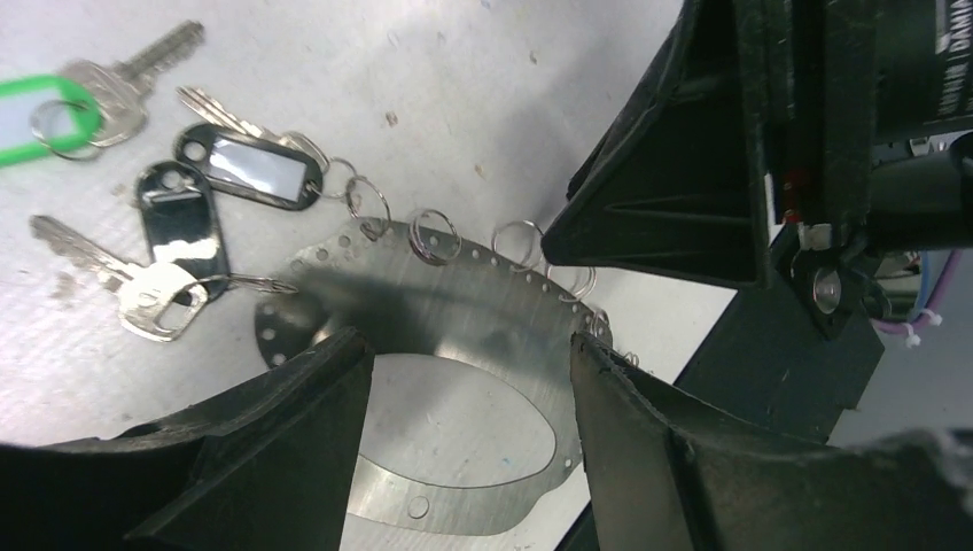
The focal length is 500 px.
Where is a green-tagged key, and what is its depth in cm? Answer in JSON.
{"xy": [69, 125], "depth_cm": 15.1}
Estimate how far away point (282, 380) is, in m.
0.098
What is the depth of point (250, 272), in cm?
17.6
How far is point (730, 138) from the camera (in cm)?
13.9
